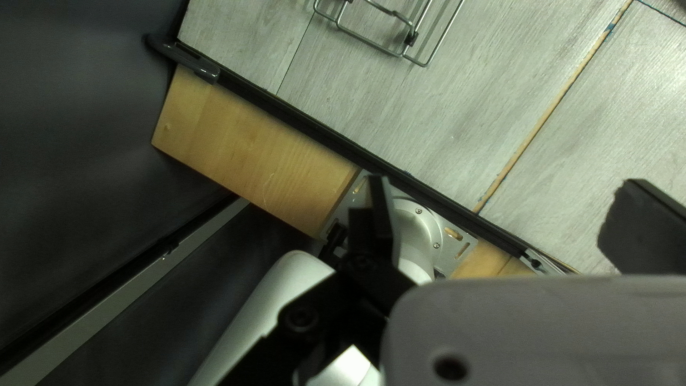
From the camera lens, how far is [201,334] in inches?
23.56

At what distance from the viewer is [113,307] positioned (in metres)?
0.54

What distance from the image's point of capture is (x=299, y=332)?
9.1cm

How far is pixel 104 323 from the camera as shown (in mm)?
514

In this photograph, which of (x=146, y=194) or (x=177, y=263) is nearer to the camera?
(x=146, y=194)

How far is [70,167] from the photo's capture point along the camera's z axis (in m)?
0.45

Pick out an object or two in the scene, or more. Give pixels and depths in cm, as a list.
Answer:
- black rail (297,119): 51.4 cm

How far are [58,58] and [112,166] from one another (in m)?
0.16

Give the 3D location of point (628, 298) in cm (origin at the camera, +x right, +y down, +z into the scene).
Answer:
(5.6, 2.1, 7.5)

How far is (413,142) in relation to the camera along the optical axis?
0.51 meters

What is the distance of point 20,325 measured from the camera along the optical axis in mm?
454

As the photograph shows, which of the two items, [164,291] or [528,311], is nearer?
[528,311]

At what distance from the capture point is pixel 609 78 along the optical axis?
44.2 centimetres

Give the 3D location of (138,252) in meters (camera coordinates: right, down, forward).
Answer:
(-0.333, 0.098, 0.632)

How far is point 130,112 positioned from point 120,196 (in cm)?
12.3

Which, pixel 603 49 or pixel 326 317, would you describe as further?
pixel 603 49

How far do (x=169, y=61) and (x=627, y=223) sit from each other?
565 mm
